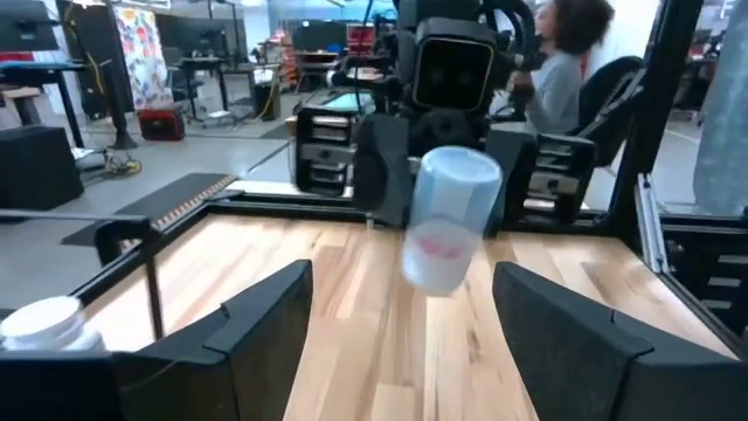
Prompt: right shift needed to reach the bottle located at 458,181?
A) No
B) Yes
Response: B

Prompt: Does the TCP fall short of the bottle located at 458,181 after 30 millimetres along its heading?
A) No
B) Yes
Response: B

